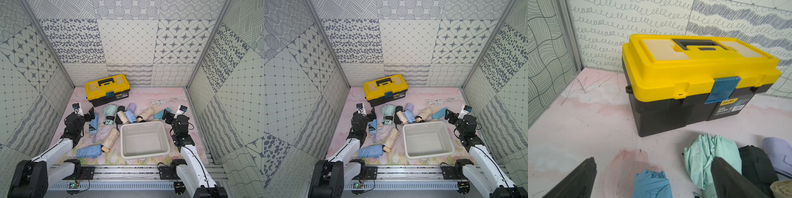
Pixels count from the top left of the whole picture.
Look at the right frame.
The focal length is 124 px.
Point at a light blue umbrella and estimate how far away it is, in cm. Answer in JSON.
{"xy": [651, 188], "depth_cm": 18.5}
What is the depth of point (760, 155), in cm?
25.4
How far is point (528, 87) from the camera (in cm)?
32.6
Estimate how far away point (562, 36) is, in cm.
42.8
